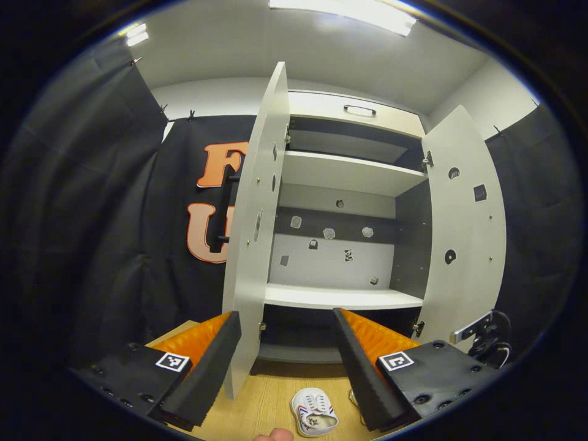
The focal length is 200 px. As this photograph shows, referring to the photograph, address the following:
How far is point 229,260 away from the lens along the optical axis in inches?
8.08

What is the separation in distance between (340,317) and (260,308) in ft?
0.98

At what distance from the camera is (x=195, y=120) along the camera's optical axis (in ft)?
3.35

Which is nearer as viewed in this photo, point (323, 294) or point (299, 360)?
point (299, 360)

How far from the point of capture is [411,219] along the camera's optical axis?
59.7 cm

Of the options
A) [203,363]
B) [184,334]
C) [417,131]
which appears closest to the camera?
[203,363]

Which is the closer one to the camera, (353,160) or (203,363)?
(203,363)

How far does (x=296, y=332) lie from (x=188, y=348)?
1.889 ft

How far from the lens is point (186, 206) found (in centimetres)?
86.7

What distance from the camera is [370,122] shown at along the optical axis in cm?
52.2

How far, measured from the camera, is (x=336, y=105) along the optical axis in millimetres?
543

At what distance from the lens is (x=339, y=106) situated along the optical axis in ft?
1.78

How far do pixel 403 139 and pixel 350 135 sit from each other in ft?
0.63

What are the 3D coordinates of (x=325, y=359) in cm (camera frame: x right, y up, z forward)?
(8.5, -39.9, 37.2)

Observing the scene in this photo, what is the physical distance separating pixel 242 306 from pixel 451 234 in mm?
488

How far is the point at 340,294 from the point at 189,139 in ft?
3.89

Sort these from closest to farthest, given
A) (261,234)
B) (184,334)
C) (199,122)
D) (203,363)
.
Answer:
(203,363) < (184,334) < (261,234) < (199,122)

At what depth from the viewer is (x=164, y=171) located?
825 millimetres

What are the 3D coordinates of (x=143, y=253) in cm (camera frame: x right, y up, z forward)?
(-70.0, -17.5, 70.2)

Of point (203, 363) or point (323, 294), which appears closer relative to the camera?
point (203, 363)

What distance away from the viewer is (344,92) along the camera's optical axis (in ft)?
5.54

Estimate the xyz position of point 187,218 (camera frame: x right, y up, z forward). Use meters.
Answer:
(-0.517, 0.010, 0.857)

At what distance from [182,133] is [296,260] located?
1.07m
